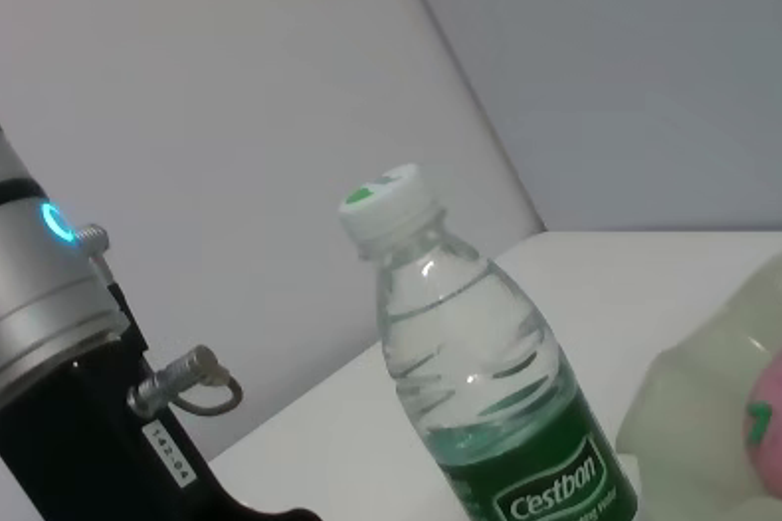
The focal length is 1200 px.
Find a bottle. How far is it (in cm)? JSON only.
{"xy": [499, 413], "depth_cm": 40.9}
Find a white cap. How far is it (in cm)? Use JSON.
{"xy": [394, 205], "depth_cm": 39.2}
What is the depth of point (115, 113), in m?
0.783
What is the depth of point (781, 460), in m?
0.410
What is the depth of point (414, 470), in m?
0.652
